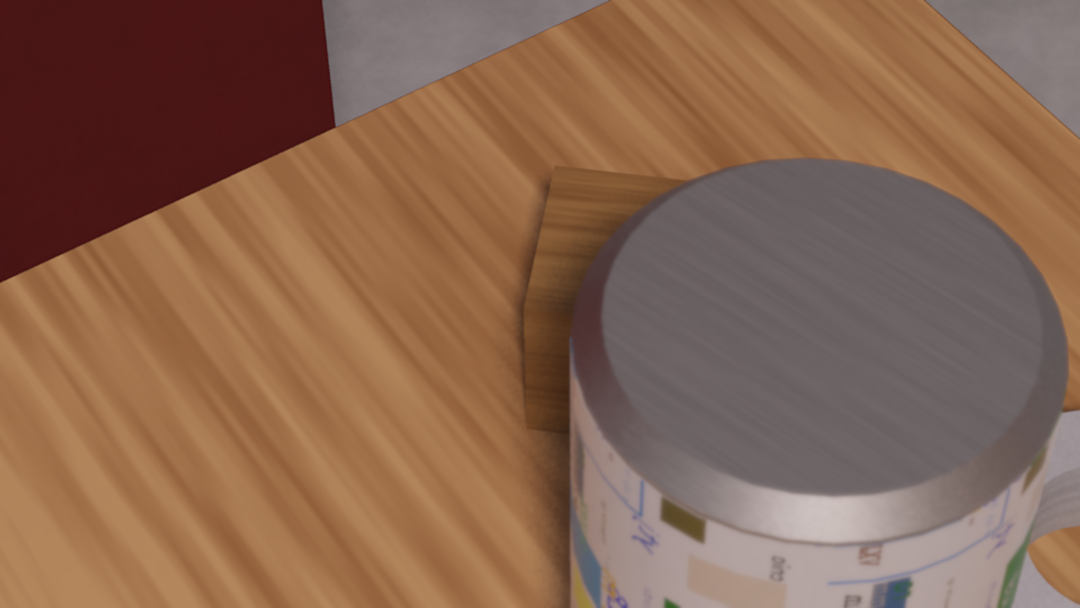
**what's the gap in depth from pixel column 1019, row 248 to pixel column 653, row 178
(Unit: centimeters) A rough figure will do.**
About 12 cm.

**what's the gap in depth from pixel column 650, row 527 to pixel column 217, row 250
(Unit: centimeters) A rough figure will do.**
About 18 cm.

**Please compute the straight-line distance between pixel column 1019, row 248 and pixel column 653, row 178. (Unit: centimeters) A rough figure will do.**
About 13 cm.

